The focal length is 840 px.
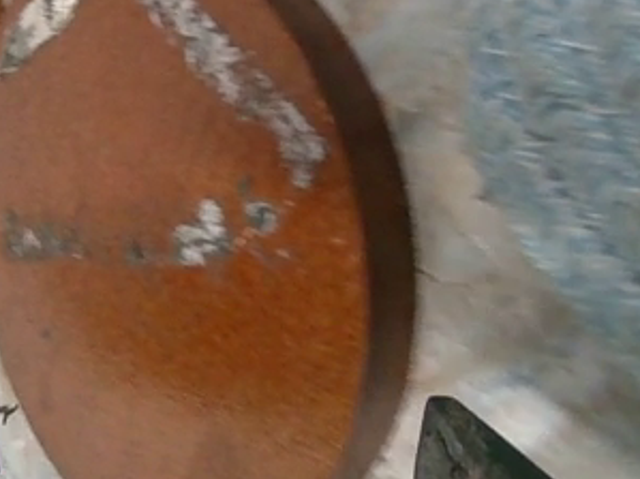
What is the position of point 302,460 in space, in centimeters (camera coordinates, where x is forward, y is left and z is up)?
(12.1, 0.3, -3.0)

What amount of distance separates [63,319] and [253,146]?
64mm

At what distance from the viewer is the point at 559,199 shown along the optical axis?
9.4cm

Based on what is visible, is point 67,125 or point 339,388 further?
point 67,125

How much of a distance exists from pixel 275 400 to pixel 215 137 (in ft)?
0.126

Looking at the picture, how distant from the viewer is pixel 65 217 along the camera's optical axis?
152 mm

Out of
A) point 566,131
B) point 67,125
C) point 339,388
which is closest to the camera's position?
point 566,131

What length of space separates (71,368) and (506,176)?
0.097 meters

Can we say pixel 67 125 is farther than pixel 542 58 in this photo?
Yes

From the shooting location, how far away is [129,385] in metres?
0.146

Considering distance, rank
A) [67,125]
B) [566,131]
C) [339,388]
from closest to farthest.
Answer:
[566,131] → [339,388] → [67,125]

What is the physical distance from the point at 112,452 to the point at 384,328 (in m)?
0.068

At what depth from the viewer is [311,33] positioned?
11.2cm

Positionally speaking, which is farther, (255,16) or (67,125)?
(67,125)

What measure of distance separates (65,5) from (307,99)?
0.058m

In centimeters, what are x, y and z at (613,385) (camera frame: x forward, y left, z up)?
(10.2, -3.2, -1.6)

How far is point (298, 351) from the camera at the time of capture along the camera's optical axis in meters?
0.117

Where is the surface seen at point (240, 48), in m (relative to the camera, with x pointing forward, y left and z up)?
(0.115, 0.011, 0.027)

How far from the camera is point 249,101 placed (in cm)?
11.5

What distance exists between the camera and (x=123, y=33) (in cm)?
13.1

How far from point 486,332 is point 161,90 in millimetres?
59

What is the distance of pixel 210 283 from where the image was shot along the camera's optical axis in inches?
5.01

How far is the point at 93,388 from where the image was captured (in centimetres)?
15.5
